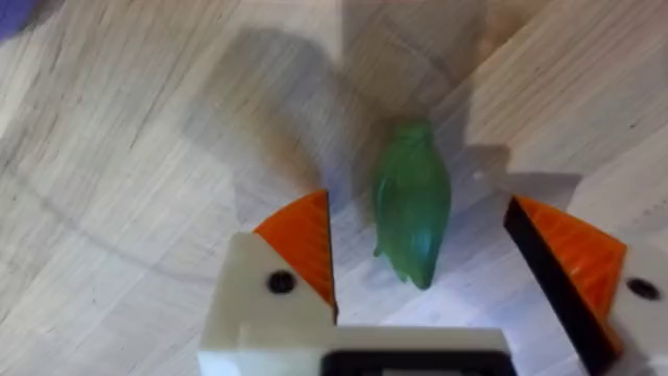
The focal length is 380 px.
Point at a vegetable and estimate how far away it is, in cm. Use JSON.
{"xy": [411, 204], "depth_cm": 18.0}
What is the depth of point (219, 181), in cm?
19.3
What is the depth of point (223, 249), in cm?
21.6
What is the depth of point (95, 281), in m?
0.226
